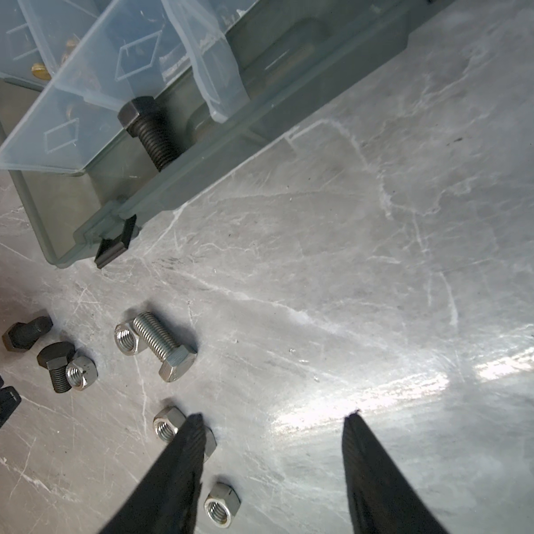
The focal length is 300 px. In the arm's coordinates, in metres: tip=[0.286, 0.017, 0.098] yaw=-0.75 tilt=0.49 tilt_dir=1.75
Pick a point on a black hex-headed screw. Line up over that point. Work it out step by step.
Black hex-headed screw: at (23, 334)
Going straight down, the gripper lands at: (335, 328)
Error right in the picture ≈ -0.283 m
Error up in the picture ≈ -0.046 m
Picture right, in the arm's axes = (cos(yaw), sin(yaw)) = (cos(-0.75), sin(-0.75)) = (0.732, -0.682)
Picture up, in the arm's axes = (-sin(yaw), cos(yaw)) = (0.682, 0.732)
Move = error right * picture right + error up * picture up = -0.283 * (0.732, -0.682) + (-0.046) * (0.682, 0.732) = (-0.239, 0.159) m
Target = tip + move = (0.286, 0.017) + (-0.239, 0.159) = (0.047, 0.176) m
Length of the move = sqrt((-0.239)^2 + 0.159^2) = 0.287 m
Lined up to begin with (within 0.02 m)? 0.287 >= 0.02, so no
